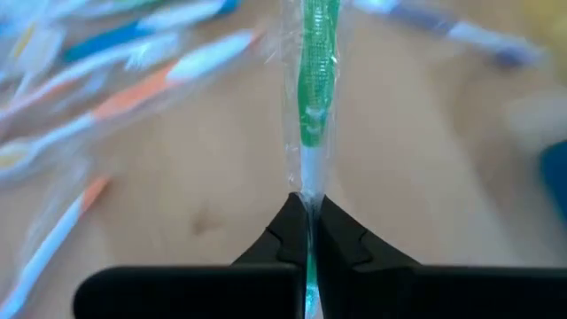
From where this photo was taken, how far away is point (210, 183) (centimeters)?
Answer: 17.4 cm
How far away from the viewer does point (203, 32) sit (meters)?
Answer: 0.195 m
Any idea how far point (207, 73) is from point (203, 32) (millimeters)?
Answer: 33 mm
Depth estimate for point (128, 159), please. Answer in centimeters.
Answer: 17.0 cm
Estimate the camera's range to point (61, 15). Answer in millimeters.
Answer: 177 mm
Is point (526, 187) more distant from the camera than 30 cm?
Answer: no
